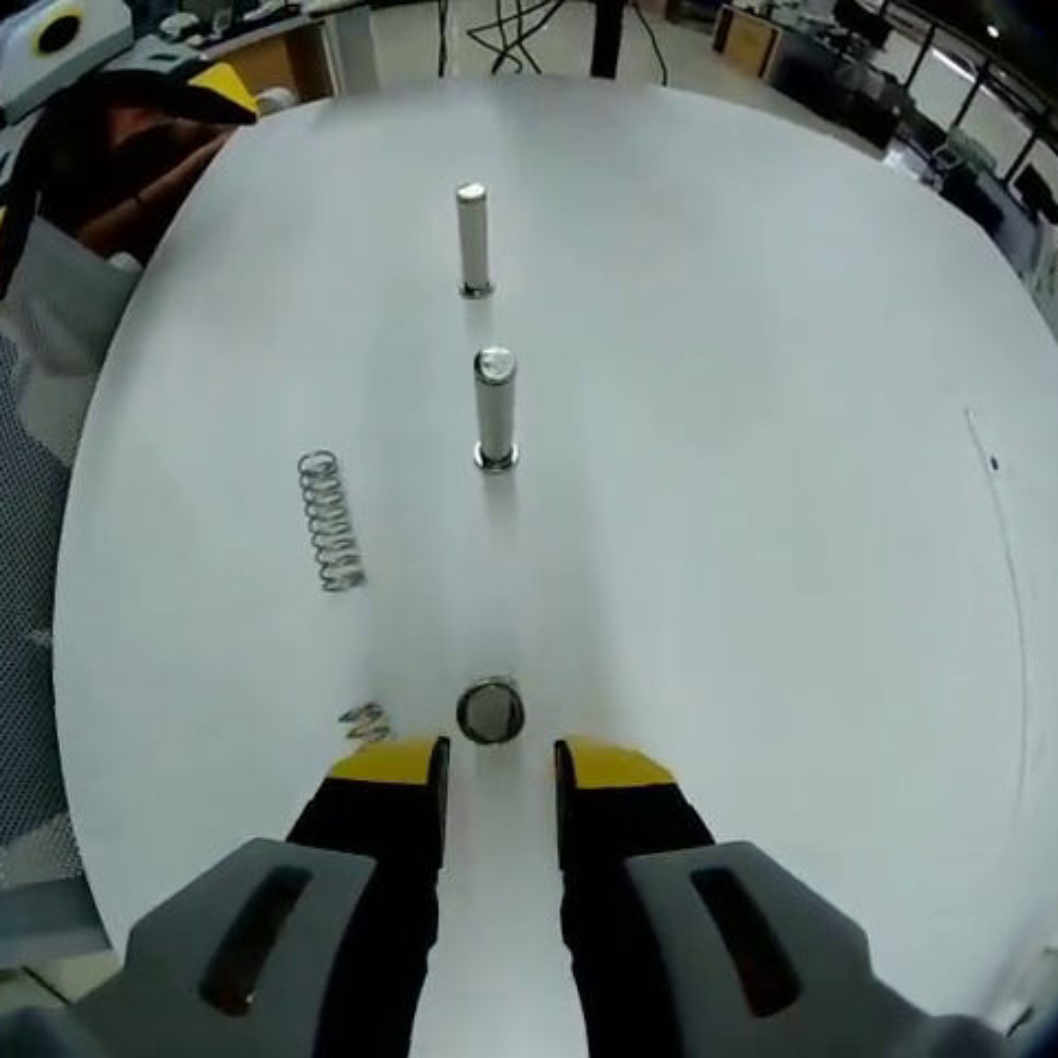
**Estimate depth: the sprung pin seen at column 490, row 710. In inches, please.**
5.8 inches

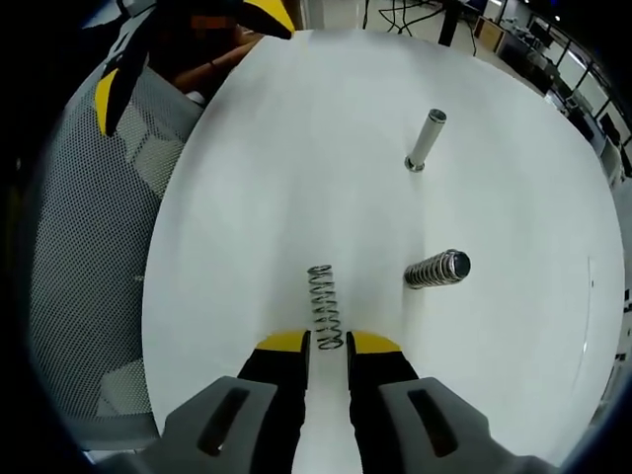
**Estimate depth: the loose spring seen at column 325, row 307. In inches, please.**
5.0 inches

